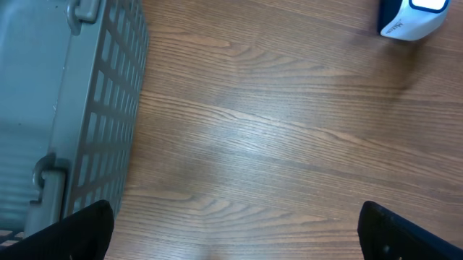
Prompt: how much to nudge the hand left or right for the grey plastic basket at pixel (73, 58)
Report lengths in cm.
Response: left by 11.7

Prompt: Tell me the along-axis distance from the gripper's tips to the grey plastic basket at pixel (73, 58). Report lengths in cm. Number only.
Response: 10.6

